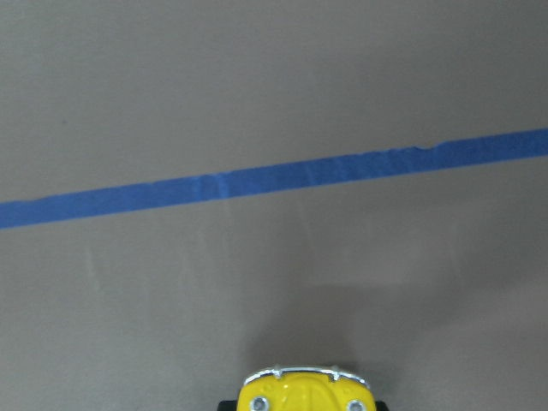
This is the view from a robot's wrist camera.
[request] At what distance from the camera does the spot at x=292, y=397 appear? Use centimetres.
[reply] About 13 centimetres
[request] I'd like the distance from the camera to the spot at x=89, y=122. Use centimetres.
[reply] About 15 centimetres
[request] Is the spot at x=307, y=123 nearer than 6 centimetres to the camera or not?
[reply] Nope
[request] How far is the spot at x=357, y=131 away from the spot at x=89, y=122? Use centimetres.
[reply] About 10 centimetres
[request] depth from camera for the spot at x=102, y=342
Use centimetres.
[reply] About 16 centimetres
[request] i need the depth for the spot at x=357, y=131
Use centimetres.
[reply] About 15 centimetres
